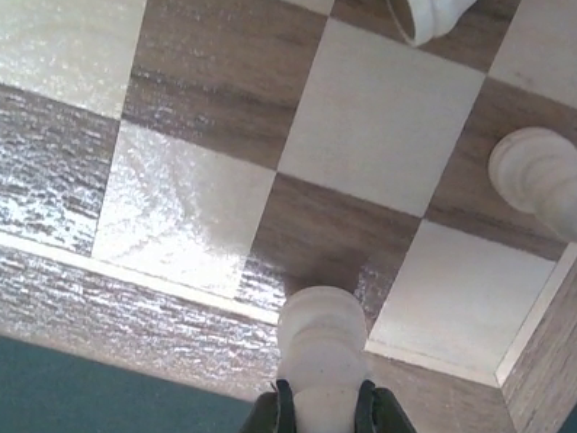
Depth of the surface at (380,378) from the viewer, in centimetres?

12.8 cm or so.

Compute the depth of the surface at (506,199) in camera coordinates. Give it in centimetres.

Around 10.6 cm.

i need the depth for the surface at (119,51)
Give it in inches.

About 4.0 in from the camera.

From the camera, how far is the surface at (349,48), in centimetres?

Maybe 10.1 cm.

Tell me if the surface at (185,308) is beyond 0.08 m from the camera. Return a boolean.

true

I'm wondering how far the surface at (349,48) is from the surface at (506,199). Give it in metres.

approx 0.041 m

